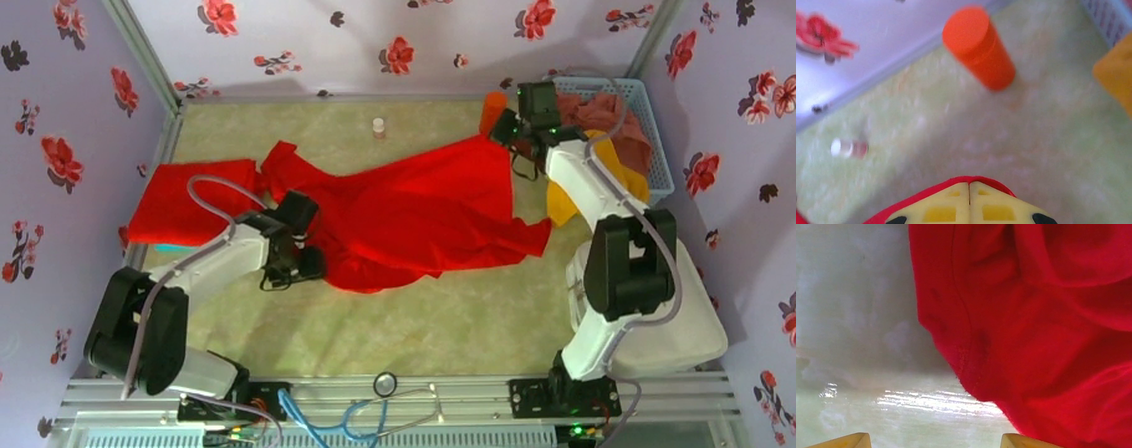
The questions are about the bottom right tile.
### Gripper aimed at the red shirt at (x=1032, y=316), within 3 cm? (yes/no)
No.

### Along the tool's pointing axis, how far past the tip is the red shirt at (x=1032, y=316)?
Approximately 3.3 cm.

